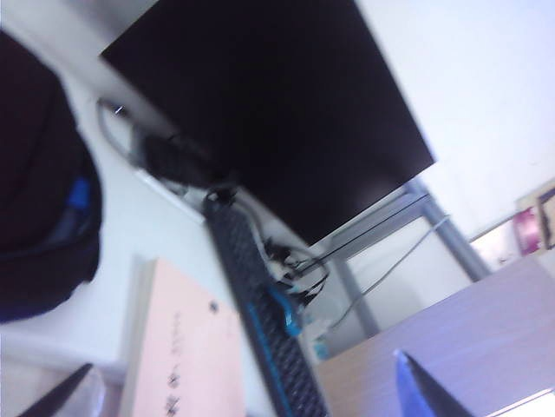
Question: Point (x=277, y=29) nearer to the lens than point (x=527, y=229)? Return a boolean.
Answer: True

Question: Estimate the distance from the camera to point (x=16, y=215). (Unit: inches) Answer in a sentence.
Answer: The scene depth at point (x=16, y=215) is 9.5 inches.

Question: Based on this photo, what's the distance between point (x=277, y=29) and point (x=95, y=170)? (Unit: inches) Answer in a sentence.
Answer: The 3D distance between point (x=277, y=29) and point (x=95, y=170) comes to 13.1 inches.

Question: What's the distance from my viewpoint to point (x=525, y=294)? (Unit: inches) Answer in a sentence.
Answer: The distance between the lens and point (x=525, y=294) is 26.7 inches.

Question: Camera-to-point (x=401, y=210) range? (Unit: inches) Answer in a sentence.
Answer: Point (x=401, y=210) sits 39.9 inches from the camera.

Question: which is deeper point (x=95, y=170) or point (x=505, y=185)
Answer in a sentence.
Answer: Of point (x=95, y=170) and point (x=505, y=185), the one sitting further away is point (x=505, y=185).

